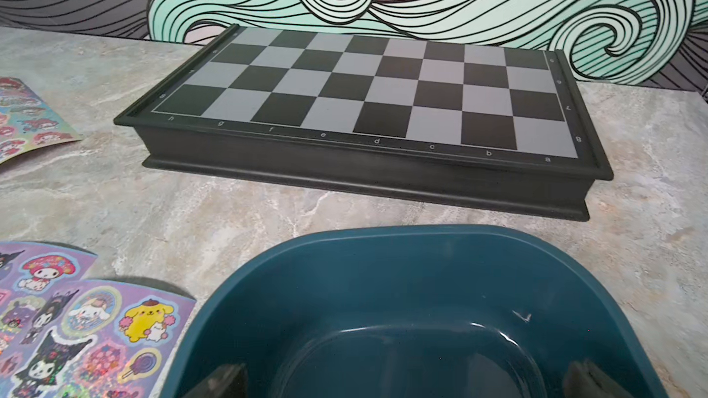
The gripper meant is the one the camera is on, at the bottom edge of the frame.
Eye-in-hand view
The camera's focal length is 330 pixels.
Measured from the camera, the purple sticker sheet at (44, 349) is 173 millimeters away.
For the fingers to line up with the purple sticker sheet at (44, 349), the hand should shift 187 millimeters left.
